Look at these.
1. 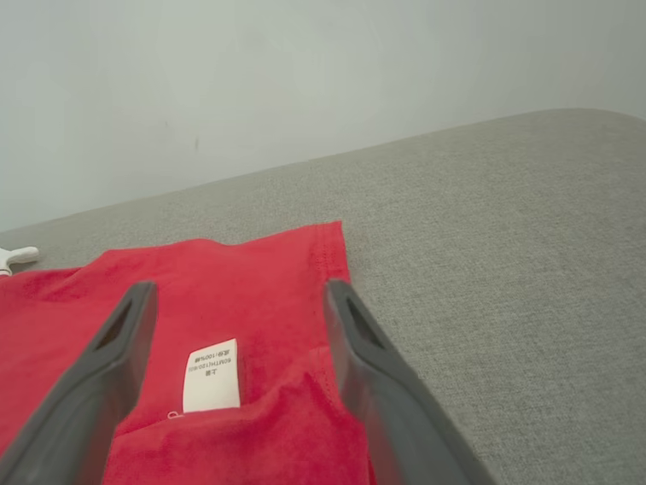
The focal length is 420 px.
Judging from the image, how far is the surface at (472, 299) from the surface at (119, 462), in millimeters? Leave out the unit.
186
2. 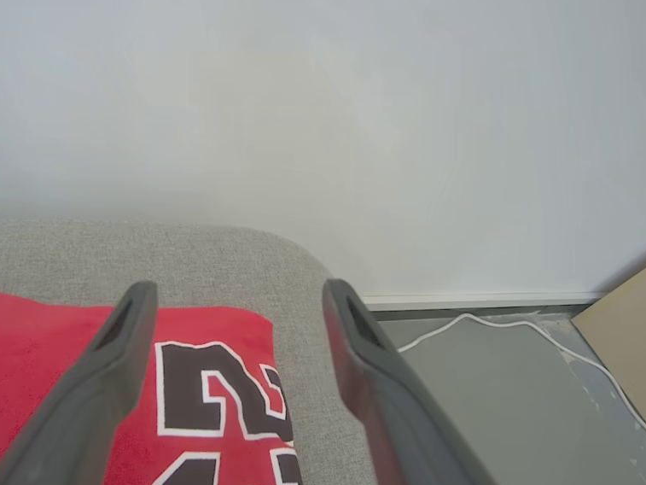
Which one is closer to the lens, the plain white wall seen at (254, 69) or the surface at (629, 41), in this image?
plain white wall seen at (254, 69)
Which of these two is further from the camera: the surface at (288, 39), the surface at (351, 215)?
surface at (351, 215)
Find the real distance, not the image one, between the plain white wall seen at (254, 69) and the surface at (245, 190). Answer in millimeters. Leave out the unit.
141
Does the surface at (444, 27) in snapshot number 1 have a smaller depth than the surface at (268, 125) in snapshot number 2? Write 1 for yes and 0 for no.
0
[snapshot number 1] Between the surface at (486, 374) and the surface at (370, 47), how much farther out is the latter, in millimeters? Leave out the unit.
329
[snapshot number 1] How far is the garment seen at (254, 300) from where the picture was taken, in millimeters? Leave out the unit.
228
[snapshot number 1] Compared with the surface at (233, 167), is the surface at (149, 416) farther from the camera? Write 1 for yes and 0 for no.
0
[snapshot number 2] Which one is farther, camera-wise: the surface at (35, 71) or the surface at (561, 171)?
surface at (561, 171)
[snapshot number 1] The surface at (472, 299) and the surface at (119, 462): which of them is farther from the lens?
surface at (472, 299)
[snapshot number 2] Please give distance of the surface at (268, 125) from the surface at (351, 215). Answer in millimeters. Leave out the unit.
189
